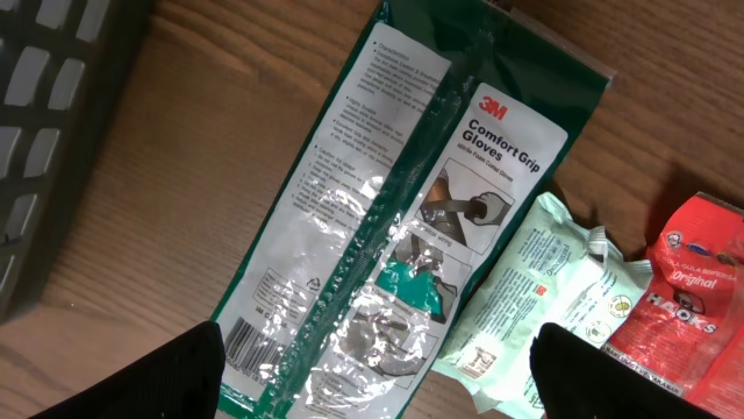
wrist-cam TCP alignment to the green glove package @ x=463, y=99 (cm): right 5.0, then up 3.5
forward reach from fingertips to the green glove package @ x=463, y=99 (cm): 14.6
